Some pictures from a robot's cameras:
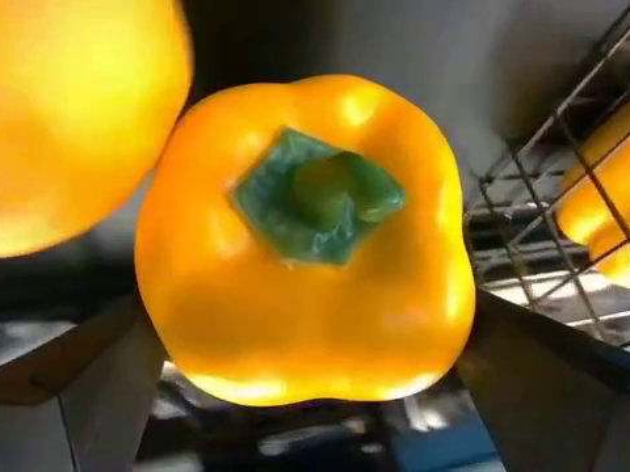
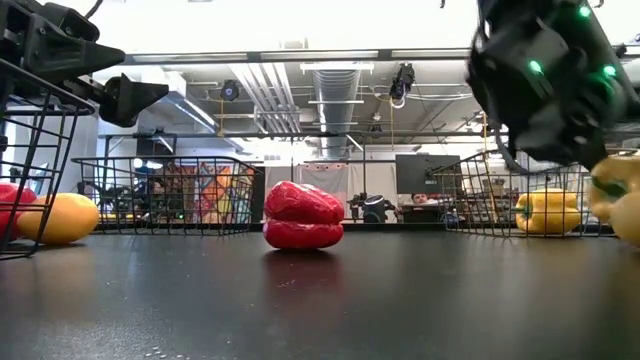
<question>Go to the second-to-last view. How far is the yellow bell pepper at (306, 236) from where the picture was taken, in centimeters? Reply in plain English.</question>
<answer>Around 7.9 cm.</answer>
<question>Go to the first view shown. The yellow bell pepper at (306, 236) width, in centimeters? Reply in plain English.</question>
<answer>My estimate is 6.5 cm.</answer>
